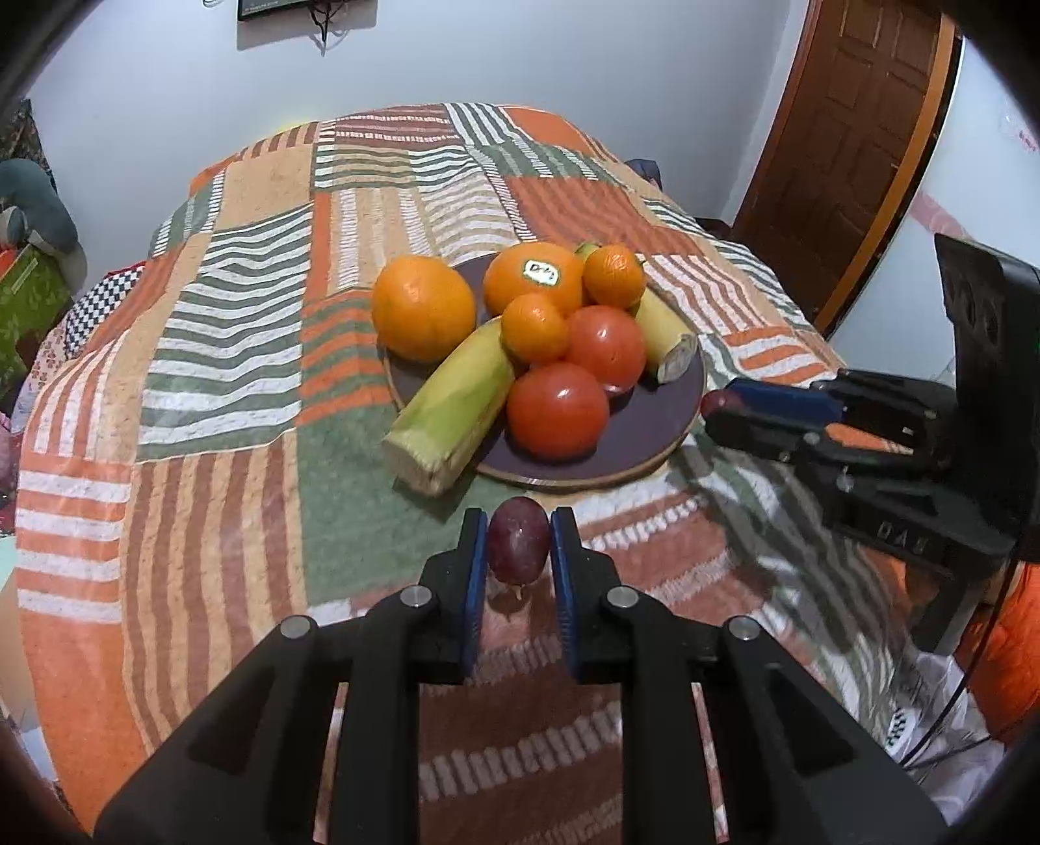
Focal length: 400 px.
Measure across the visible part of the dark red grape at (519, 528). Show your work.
True span ≈ 2.8 cm
Edges: (519, 496), (519, 587)
Apparent span = 587 − 496 = 91 px
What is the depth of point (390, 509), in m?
0.174
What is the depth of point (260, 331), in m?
0.244
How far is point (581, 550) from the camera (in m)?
0.097
